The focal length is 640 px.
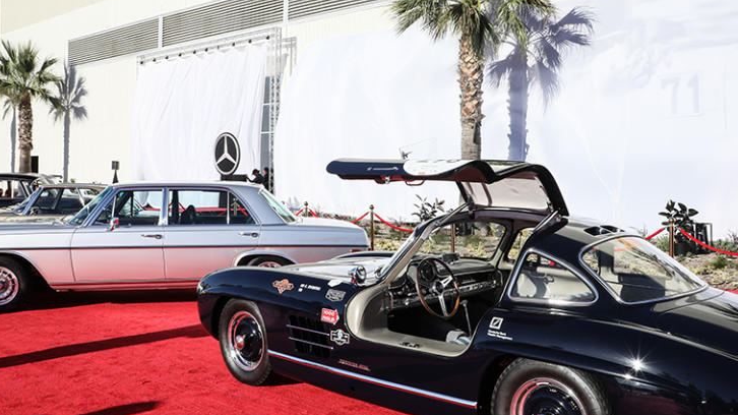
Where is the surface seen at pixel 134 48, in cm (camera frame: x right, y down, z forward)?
(-923, -628, 2503)

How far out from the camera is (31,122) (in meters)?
28.3

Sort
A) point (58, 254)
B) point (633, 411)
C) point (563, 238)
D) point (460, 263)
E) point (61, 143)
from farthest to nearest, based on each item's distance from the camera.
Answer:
1. point (61, 143)
2. point (58, 254)
3. point (460, 263)
4. point (563, 238)
5. point (633, 411)

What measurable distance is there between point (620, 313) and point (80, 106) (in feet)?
92.9

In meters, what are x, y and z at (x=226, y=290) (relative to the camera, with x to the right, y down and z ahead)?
(-1.02, 0.59, 4.58)

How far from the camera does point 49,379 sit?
4.71 meters

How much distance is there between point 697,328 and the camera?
288 centimetres

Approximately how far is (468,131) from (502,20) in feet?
8.42

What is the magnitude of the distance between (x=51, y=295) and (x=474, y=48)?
9.42m

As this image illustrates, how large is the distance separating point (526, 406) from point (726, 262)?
8.71 m

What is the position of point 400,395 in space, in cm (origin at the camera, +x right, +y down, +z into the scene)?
(17, 105, 359)

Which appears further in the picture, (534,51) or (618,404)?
(534,51)

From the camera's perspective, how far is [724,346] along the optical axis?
9.03 ft

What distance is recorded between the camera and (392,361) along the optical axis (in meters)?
3.63

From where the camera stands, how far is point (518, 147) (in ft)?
48.4

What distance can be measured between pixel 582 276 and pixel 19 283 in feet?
20.0

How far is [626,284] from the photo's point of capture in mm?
3271

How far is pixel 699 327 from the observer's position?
2892 mm

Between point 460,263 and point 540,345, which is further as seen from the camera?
point 460,263

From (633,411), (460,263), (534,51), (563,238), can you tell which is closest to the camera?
(633,411)

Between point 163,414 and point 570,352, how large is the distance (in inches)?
99.9

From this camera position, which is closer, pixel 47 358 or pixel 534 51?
pixel 47 358

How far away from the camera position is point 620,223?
1333cm
